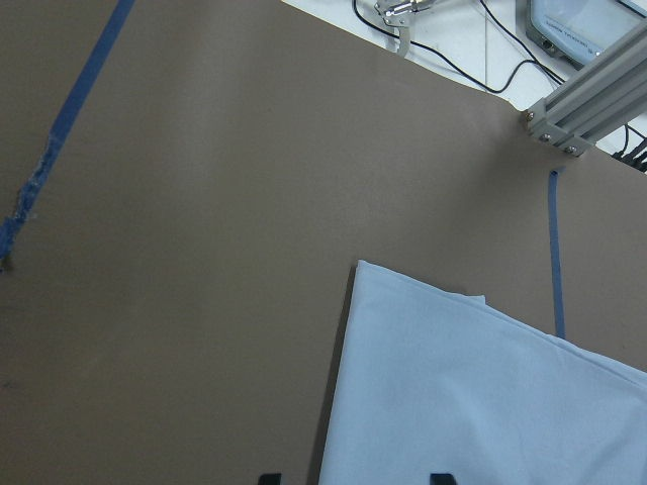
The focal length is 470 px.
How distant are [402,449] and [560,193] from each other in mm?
294

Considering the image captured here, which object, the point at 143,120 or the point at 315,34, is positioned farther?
the point at 315,34

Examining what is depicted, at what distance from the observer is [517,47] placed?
0.70m

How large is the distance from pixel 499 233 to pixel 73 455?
34.2 centimetres

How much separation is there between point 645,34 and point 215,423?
1.346 ft

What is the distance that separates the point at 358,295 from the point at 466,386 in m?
0.10

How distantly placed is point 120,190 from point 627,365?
1.395 feet

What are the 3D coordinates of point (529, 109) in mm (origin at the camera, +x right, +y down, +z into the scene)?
(201, -133, 460)

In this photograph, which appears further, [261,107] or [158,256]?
[261,107]

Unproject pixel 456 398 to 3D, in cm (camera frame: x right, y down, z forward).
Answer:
(9.2, 10.7, 32.8)

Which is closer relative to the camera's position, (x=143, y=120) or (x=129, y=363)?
(x=129, y=363)

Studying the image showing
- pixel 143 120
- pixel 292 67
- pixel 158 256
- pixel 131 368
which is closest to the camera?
pixel 131 368

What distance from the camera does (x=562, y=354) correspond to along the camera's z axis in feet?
1.24

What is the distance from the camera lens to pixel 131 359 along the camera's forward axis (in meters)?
0.26

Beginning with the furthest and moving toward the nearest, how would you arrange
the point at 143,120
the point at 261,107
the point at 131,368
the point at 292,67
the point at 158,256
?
the point at 292,67, the point at 261,107, the point at 143,120, the point at 158,256, the point at 131,368

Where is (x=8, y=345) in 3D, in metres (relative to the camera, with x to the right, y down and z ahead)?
(-0.161, 0.051, 0.240)

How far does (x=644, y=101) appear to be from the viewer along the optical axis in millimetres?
396

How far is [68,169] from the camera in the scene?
11.13 inches

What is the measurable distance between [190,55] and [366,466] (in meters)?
0.31

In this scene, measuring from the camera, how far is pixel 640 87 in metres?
0.38

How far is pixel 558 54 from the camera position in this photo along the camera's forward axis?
71.9cm

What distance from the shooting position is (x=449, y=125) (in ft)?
1.40

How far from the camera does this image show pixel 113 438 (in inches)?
9.57
